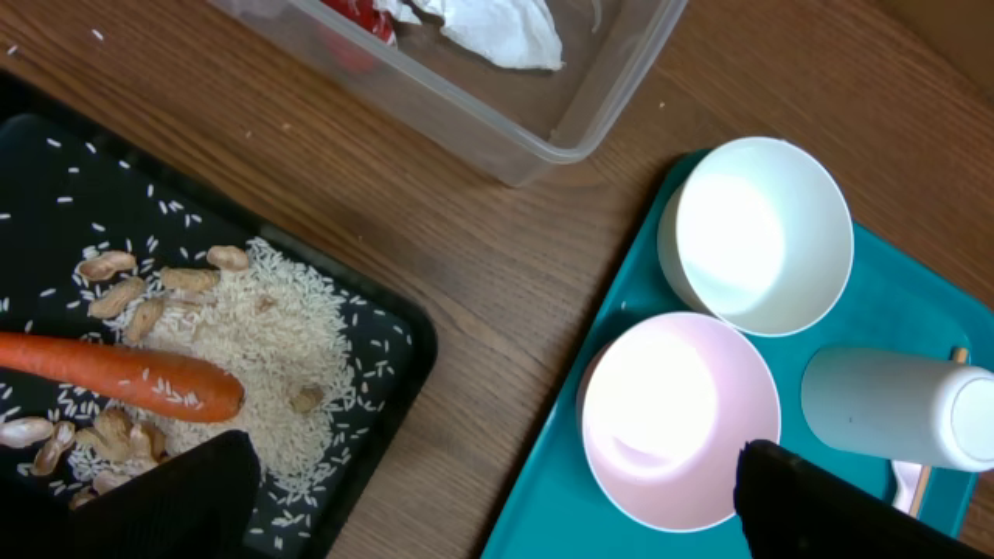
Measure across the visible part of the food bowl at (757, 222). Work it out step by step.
Real span ~ 12.2 cm
Opposite edges: (672, 196), (849, 273)
Apparent span = sqrt((849 - 672)**2 + (273 - 196)**2) = 193 px
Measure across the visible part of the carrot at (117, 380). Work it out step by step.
Real span ~ 2.5 cm
Opposite edges: (113, 398), (126, 348)
Apparent span = sqrt((126 - 113)**2 + (398 - 348)**2) = 52 px
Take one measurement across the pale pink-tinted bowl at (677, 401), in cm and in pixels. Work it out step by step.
Real span ~ 12.3 cm
Opposite edges: (618, 508), (731, 326)
Apparent span = sqrt((731 - 618)**2 + (508 - 326)**2) = 214 px
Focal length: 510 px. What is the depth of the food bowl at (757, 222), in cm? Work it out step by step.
Depth = focal length * real span / apparent span = 510 * 12.2 / 193 = 32.2 cm
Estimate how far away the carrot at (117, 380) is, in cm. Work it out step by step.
Depth = focal length * real span / apparent span = 510 * 2.5 / 52 = 24.5 cm
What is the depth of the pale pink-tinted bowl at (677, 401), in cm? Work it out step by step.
Depth = focal length * real span / apparent span = 510 * 12.3 / 214 = 29.3 cm
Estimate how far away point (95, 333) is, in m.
0.27
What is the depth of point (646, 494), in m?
0.30
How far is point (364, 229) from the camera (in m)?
0.30
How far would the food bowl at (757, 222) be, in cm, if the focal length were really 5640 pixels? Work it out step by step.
Depth = focal length * real span / apparent span = 5640 * 12.2 / 193 = 356.5 cm
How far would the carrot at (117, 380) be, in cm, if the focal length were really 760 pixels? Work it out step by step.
Depth = focal length * real span / apparent span = 760 * 2.5 / 52 = 36.5 cm
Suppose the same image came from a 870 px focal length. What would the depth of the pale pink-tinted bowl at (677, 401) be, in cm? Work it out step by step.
Depth = focal length * real span / apparent span = 870 * 12.3 / 214 = 50.0 cm
